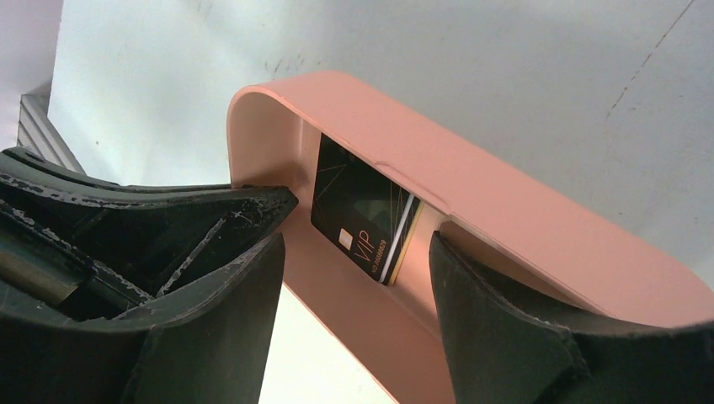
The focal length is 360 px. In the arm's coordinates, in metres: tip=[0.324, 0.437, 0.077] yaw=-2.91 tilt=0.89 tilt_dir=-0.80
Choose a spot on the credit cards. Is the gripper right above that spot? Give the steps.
Credit cards: at (360, 210)
Spot straight below the gripper: (377, 234)
Gap right in the image ~ -0.008 m
Gap up in the image ~ 0.010 m
Image right, in the arm's axes = (cos(yaw), sin(yaw)) = (cos(-2.91), sin(-2.91)) = (-0.973, -0.230)
Image up, in the arm's axes = (-sin(yaw), cos(yaw)) = (0.230, -0.973)
Move = gap right * image right + gap up * image up = -0.008 * (-0.973, -0.230) + 0.010 * (0.230, -0.973) = (0.010, -0.008) m
New position = tip + move = (0.324, 0.437) + (0.010, -0.008) = (0.334, 0.429) m
Length of the move = sqrt(0.010**2 + (-0.008)**2) = 0.013 m
Lined up (within 0.02 m)? 0.013 < 0.02, so yes
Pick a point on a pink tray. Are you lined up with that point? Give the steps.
Pink tray: at (505, 210)
Spot straight below the gripper: (377, 234)
Gap right in the image ~ 0.060 m
Gap up in the image ~ 0.022 m
Image right, in the arm's axes = (cos(yaw), sin(yaw)) = (cos(-2.91), sin(-2.91)) = (-0.973, -0.230)
Image up, in the arm's axes = (-sin(yaw), cos(yaw)) = (0.230, -0.973)
Move = gap right * image right + gap up * image up = 0.060 * (-0.973, -0.230) + 0.022 * (0.230, -0.973) = (-0.053, -0.035) m
New position = tip + move = (0.324, 0.437) + (-0.053, -0.035) = (0.271, 0.402) m
Length of the move = sqrt((-0.053)**2 + (-0.035)**2) = 0.064 m
Lined up (within 0.02 m)? 0.064 >= 0.02, so no
